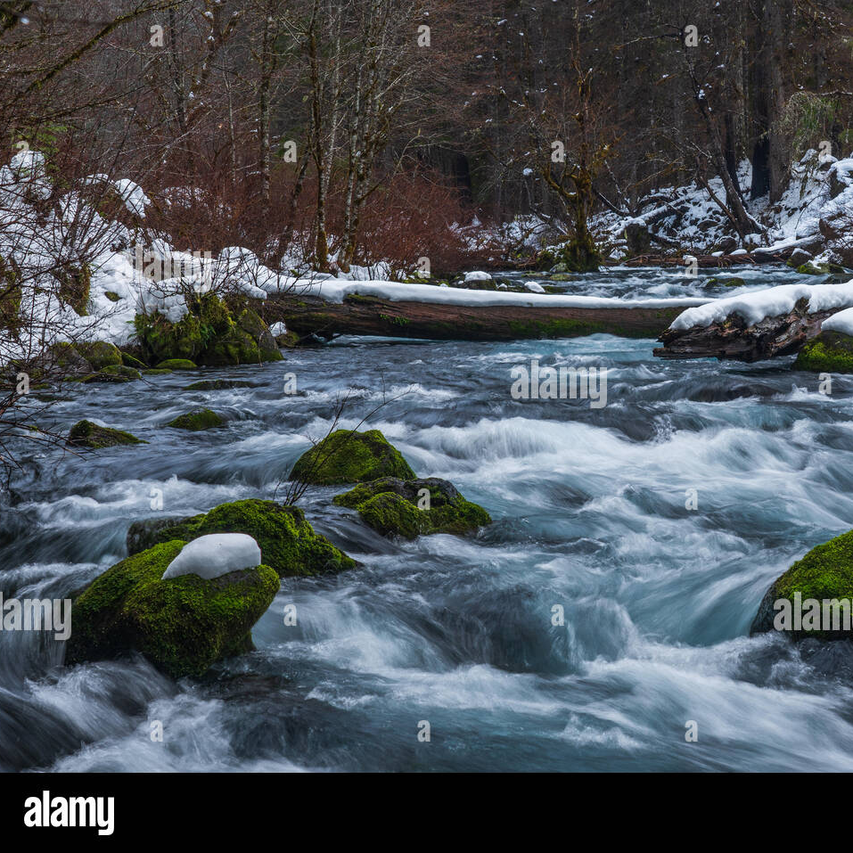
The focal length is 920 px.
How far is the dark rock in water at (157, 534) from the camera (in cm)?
527.7
